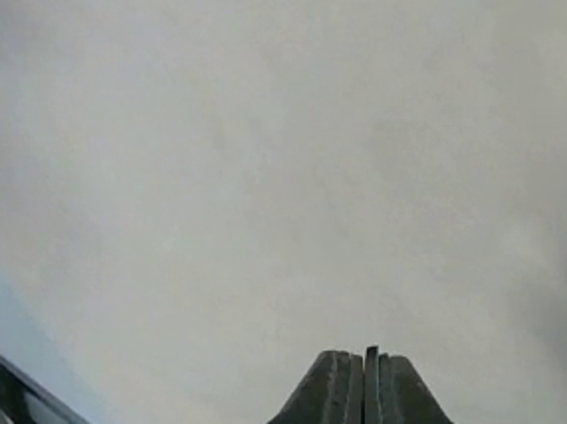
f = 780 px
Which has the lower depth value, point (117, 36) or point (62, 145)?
Point (117, 36)
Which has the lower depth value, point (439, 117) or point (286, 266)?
Point (439, 117)
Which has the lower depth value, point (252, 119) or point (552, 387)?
Point (552, 387)
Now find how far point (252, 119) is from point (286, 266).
45 mm
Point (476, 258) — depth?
182 mm
